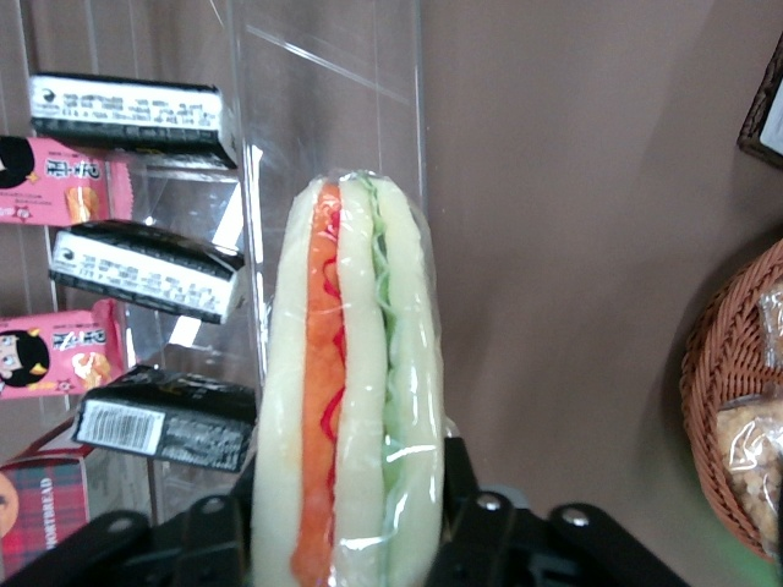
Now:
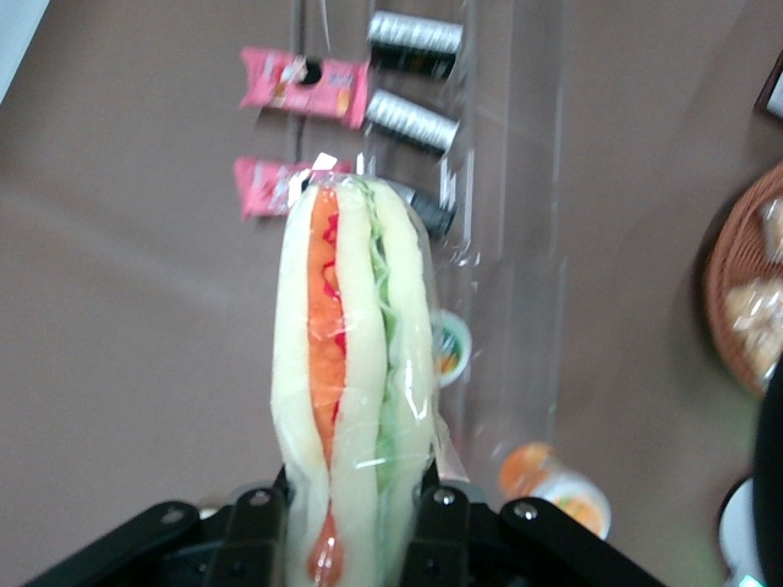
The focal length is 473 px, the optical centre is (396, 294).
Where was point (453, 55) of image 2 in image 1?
[213, 136]
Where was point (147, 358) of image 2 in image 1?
out of view
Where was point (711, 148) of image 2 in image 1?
[683, 204]
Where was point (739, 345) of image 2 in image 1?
[738, 493]
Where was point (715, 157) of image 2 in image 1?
[689, 215]
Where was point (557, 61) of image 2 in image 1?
[452, 91]
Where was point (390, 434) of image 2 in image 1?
moved
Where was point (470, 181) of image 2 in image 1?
hidden
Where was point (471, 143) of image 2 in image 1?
hidden
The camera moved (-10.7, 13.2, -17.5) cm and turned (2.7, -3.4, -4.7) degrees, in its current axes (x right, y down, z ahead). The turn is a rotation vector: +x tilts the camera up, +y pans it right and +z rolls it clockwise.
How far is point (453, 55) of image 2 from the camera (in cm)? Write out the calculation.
Match in image 1: (213, 136)
Lens distortion: small
With the camera's turn undone = (213, 136) rotated by (-2.7, 3.4, 4.7) degrees = (259, 150)
Disparity in x = 259 - 453 = -194 px
Pixels from centre = 259 - 396 = -137 px
Depth = (focal length · move right - pixels from centre · move ahead) / disparity = (473 · (-10.7) - (-137) · (-17.5)) / (-194) = (-5061.1 - 2397.5) / (-194) = -7458.6 / (-194) = 38.4 cm
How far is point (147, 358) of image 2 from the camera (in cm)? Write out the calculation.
Match in image 1: out of view, so can't triangulate
Depth by eye ≈ 52.4 cm
